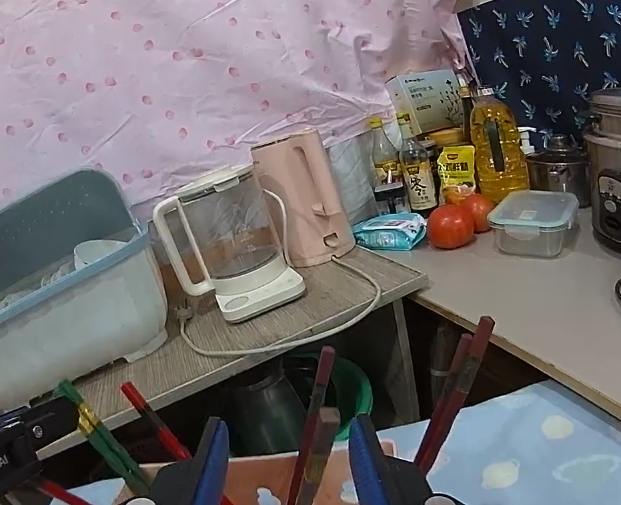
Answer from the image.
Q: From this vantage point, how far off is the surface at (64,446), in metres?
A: It's about 0.44m away.
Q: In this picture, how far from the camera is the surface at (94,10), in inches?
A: 26in.
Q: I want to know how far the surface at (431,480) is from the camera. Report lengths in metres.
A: The camera is 0.33m from the surface at (431,480).
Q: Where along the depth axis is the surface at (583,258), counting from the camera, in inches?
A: I'd say 23in.
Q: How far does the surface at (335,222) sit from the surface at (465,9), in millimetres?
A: ~807mm
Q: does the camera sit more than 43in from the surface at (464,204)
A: no
